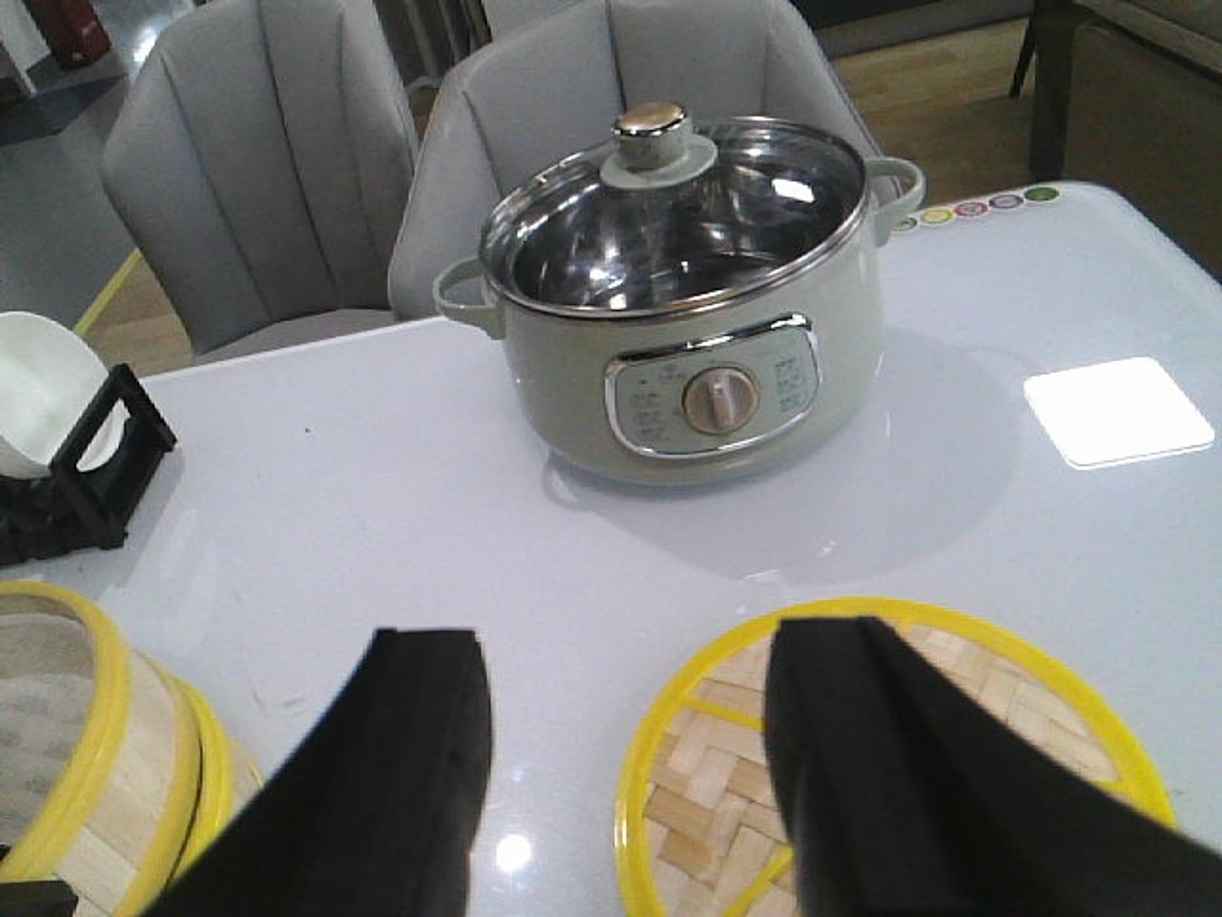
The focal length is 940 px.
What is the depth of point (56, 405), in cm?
69.8
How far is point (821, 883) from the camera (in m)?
0.085
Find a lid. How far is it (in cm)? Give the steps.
Pixel: (701, 186)
Opposite edges: (489, 217), (863, 199)
Apparent size = √((863 - 489)² + (217 - 199)²) = 374 px
Physical size ≈ 23.5 cm
Depth = focal length × physical size / apparent size = 940 × 23.5 / 374 = 59.1 cm
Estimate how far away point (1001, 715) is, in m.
0.401
